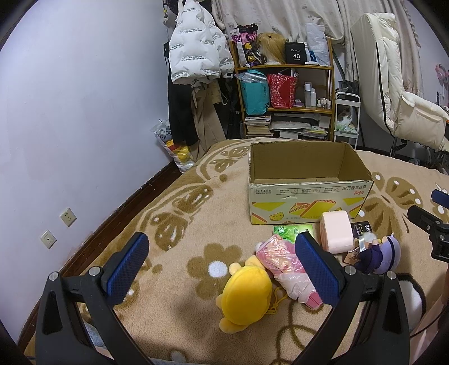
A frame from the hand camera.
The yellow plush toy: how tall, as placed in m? 0.064 meters.
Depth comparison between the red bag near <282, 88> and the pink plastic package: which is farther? The red bag.
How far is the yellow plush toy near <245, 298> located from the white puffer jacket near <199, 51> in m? 1.083 meters.
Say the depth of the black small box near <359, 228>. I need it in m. 0.255 meters.
